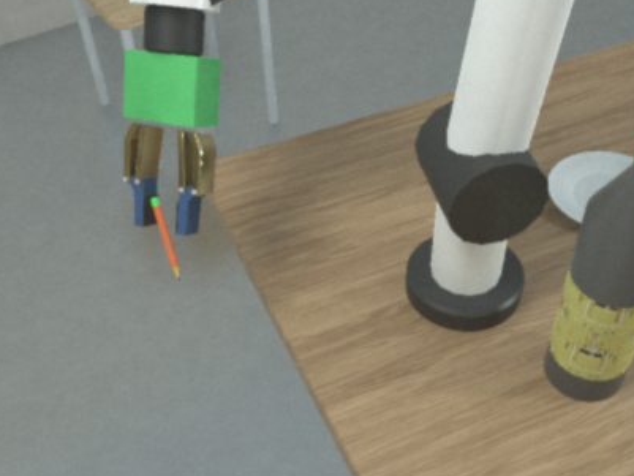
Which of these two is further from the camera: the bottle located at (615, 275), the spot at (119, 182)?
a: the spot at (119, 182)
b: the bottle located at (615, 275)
a

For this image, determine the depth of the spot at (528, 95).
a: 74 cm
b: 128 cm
a

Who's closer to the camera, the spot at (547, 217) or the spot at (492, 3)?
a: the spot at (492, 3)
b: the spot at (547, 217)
a

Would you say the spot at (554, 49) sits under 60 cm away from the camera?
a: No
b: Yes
a

